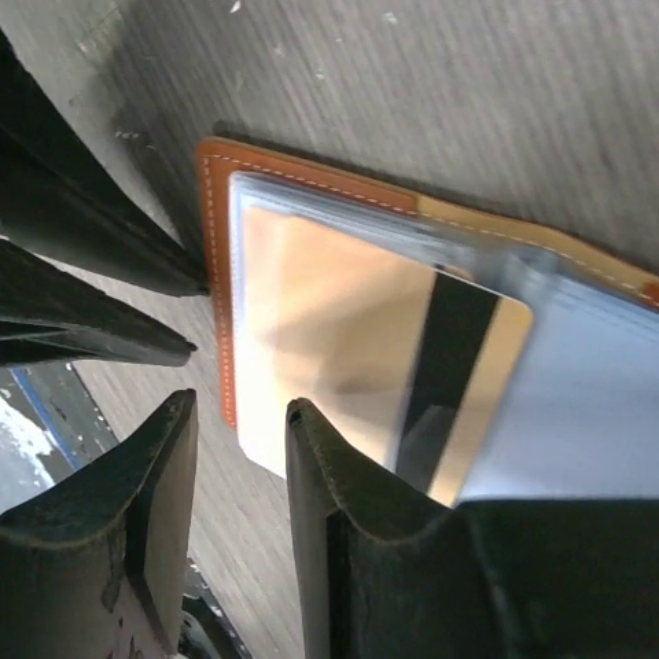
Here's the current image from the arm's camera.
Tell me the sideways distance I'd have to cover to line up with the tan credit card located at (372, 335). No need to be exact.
0.03 m to the right.
